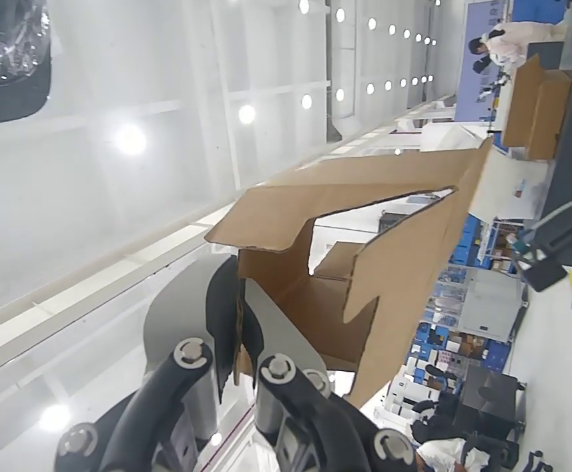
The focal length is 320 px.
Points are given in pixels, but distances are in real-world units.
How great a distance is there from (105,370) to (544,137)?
6007 millimetres

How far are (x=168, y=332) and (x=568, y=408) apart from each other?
11.948ft

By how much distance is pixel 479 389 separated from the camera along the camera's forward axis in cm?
392.0

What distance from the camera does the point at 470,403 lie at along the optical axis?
3.74m

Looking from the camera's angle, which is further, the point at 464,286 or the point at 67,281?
the point at 464,286

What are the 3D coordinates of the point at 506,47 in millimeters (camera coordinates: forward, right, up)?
(4166, 2513, 2156)

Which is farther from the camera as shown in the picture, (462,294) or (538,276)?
(462,294)

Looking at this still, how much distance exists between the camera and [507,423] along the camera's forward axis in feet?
11.49

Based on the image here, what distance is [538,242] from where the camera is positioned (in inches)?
15.03

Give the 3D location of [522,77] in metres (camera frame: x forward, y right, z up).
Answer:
(0.976, 0.635, 0.425)

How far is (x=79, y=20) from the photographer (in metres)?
3.98

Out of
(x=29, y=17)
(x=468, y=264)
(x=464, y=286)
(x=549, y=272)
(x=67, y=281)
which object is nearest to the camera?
(x=29, y=17)

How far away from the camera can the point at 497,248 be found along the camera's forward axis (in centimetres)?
618.2

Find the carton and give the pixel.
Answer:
(352, 250)

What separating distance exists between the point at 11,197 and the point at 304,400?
5.20 metres

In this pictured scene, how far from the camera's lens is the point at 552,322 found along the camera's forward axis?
3687mm

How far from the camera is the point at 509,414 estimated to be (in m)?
3.55

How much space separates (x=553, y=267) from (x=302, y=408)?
0.41 metres
